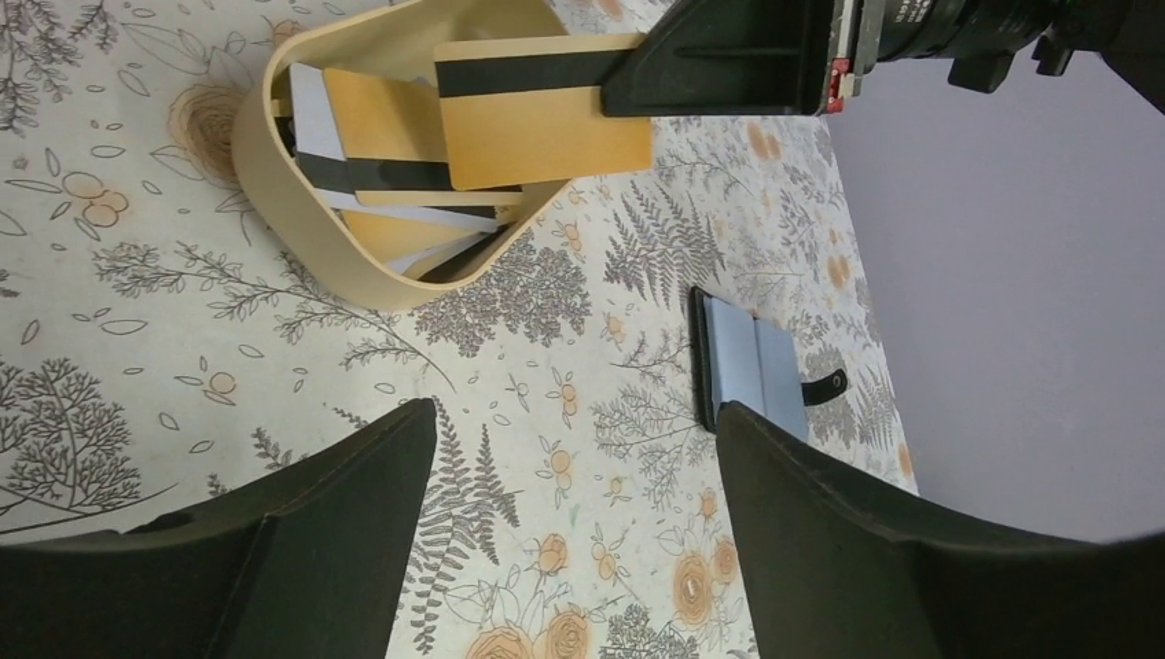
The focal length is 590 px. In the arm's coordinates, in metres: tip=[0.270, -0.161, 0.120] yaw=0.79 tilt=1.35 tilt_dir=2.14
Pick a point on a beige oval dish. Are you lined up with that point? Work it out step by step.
Beige oval dish: at (382, 41)
Going straight down, the gripper lands at: (366, 463)
Gap right in the picture: about -0.031 m (as if seen from straight overhead; perspective puts the point's pixel right of the landing spot)
Gap up in the picture: about 0.171 m
Picture right, in the arm's axes = (cos(yaw), sin(yaw)) = (cos(0.79), sin(0.79)) = (0.704, 0.710)
Picture up, in the arm's axes = (-sin(yaw), cos(yaw)) = (-0.710, 0.704)
Move = gap right * picture right + gap up * picture up = -0.031 * (0.704, 0.710) + 0.171 * (-0.710, 0.704) = (-0.143, 0.098) m
Target = tip + move = (0.270, -0.161) + (-0.143, 0.098) = (0.127, -0.063) m
Length of the move = sqrt((-0.143)^2 + 0.098^2) = 0.173 m
Lined up (within 0.02 m)? 0.173 >= 0.02, so no
